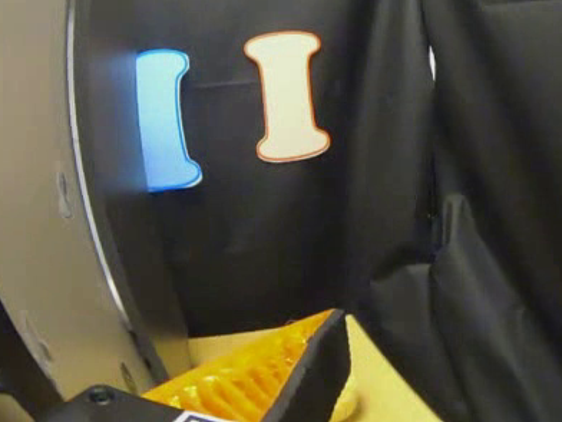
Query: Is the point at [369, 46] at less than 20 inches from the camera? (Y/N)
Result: N
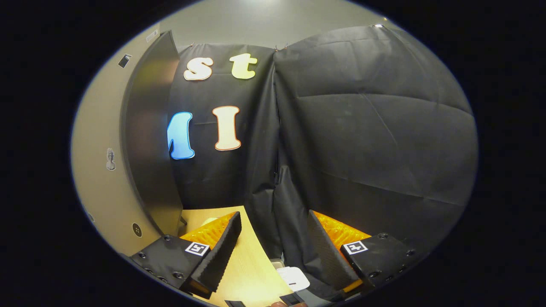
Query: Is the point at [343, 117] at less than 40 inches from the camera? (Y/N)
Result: Y
